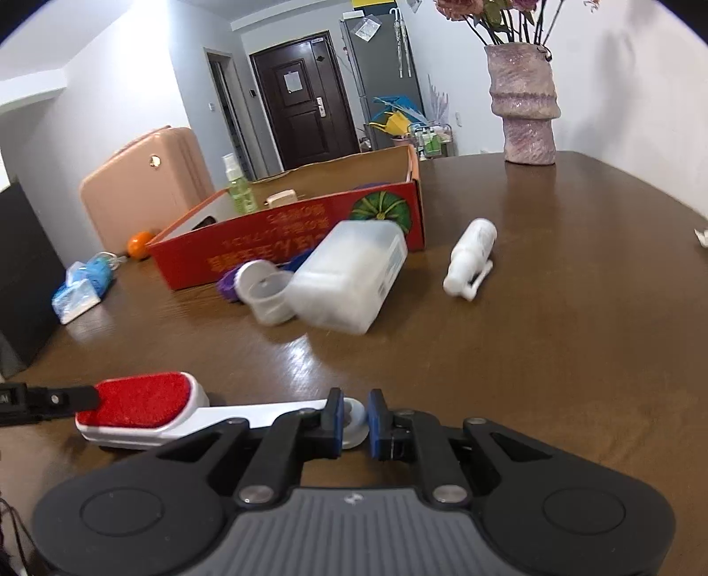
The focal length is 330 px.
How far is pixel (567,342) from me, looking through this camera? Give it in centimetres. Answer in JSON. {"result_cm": 17.8}
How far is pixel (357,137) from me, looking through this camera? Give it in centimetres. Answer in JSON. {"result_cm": 421.1}
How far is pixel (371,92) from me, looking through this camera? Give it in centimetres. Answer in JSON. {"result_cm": 246.5}
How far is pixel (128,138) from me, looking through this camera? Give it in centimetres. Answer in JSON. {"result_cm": 218.0}
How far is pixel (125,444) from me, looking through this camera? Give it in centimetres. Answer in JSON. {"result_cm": 16.9}
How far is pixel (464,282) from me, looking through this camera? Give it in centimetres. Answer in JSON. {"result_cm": 22.7}
